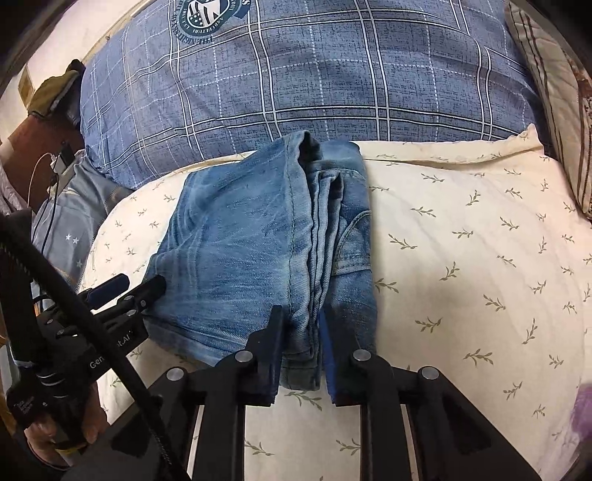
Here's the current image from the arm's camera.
(1) Is the distance from the camera to the point at (x=238, y=113) greater than the distance to the point at (x=477, y=317)?
Solution: yes
(2) distance from camera to the point at (x=344, y=376) in cm? Leave out the unit.
Solution: 6.7
(3) So how far away from us is the point at (x=409, y=95) in this picture in cm? Leave out the unit.
Solution: 23.9
(4) How distant is the point at (x=329, y=201) from the point at (x=477, y=317) in cm? Leave out the unit.
Solution: 16.3
(5) Quick one: depth of the point at (x=201, y=66) in cm? Leave out the unit.
Solution: 27.3
(6) Camera-wise, the point at (x=369, y=307) or the point at (x=329, y=201), which is closer?
Solution: point at (x=369, y=307)
